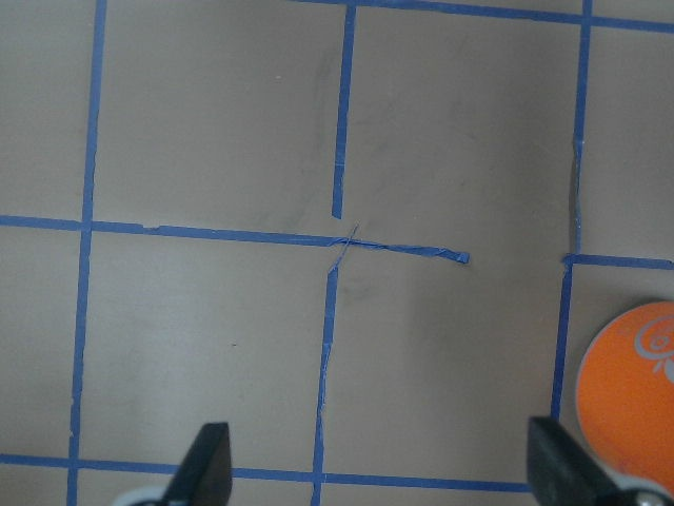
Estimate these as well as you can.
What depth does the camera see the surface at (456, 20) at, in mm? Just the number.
483
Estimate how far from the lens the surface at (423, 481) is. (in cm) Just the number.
49.8
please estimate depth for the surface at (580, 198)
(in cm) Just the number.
49.3
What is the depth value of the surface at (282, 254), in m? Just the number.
0.487
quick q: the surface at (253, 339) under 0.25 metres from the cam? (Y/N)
N.
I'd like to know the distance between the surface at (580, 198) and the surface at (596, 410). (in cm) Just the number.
20.5
